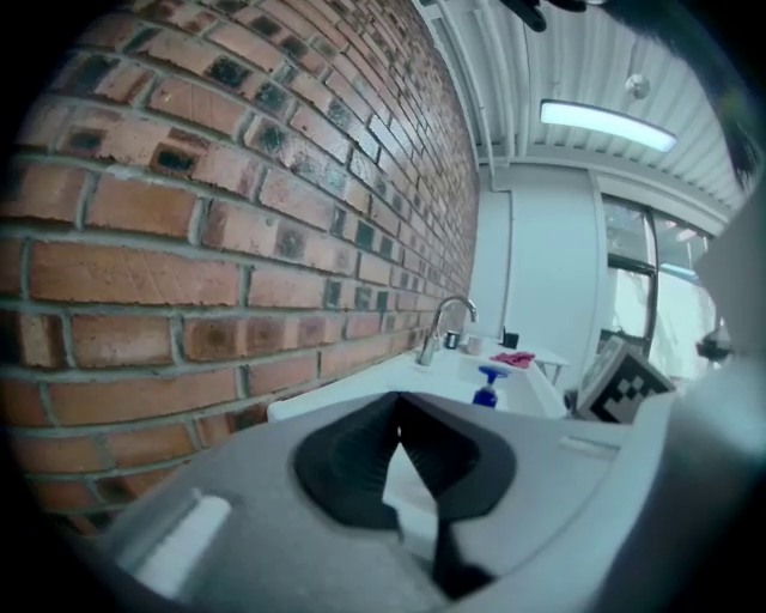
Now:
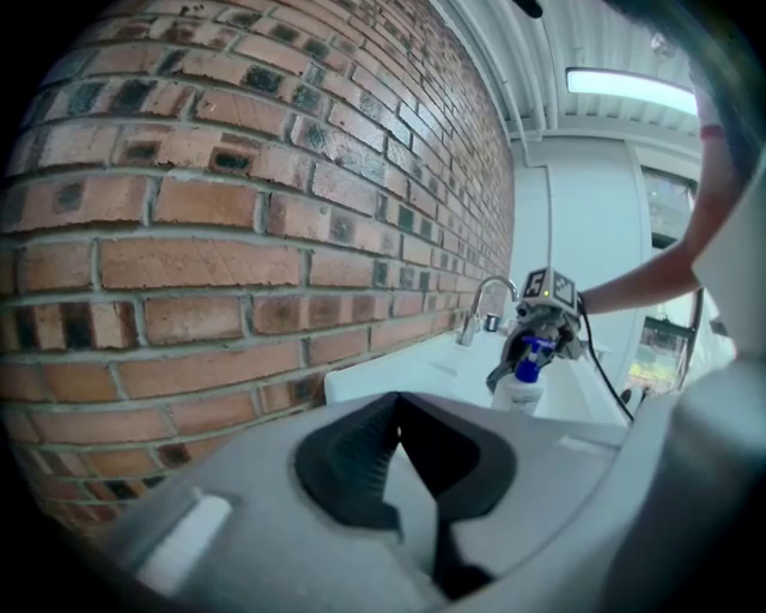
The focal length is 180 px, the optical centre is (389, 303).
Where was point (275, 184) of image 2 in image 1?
[218, 190]
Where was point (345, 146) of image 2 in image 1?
[304, 153]
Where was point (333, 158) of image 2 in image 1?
[288, 165]
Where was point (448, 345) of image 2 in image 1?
[407, 365]
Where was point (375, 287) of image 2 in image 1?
[325, 309]
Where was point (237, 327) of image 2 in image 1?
[167, 352]
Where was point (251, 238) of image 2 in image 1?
[185, 251]
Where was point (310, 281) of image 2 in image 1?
[249, 302]
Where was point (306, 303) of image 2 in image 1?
[244, 326]
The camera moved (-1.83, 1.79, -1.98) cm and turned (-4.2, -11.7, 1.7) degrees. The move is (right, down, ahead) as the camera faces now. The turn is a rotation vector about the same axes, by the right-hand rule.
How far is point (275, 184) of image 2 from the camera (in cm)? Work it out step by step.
Same point in image 1: (218, 190)
Lens distortion: too large to triangulate
Depth by eye ≈ 17.1 cm
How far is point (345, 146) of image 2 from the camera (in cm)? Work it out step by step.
Same point in image 1: (304, 153)
Lens distortion: too large to triangulate
Depth by eye ≈ 21.9 cm
